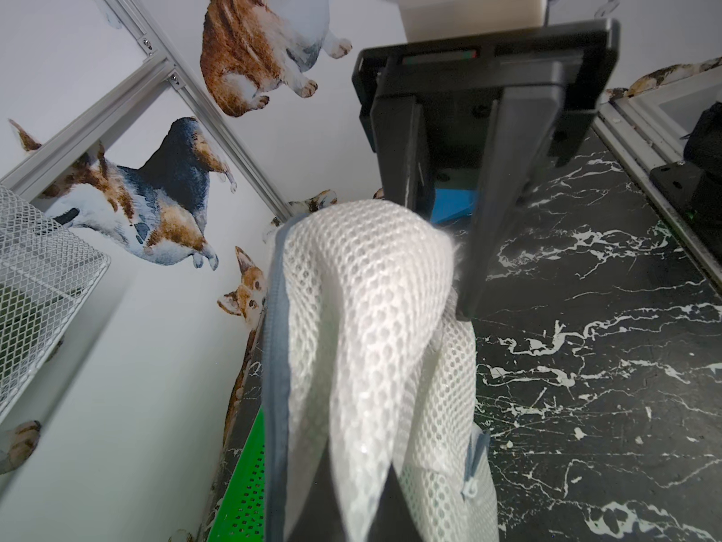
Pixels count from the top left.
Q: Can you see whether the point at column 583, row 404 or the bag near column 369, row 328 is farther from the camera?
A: The point at column 583, row 404
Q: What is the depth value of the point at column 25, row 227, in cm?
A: Approx. 29 centimetres
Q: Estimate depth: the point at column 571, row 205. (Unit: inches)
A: Approx. 20 inches
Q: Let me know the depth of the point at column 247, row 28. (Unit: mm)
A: Approx. 545 millimetres
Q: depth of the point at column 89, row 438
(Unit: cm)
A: Approx. 38 centimetres
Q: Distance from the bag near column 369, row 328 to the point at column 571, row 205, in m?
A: Approx. 0.57 metres
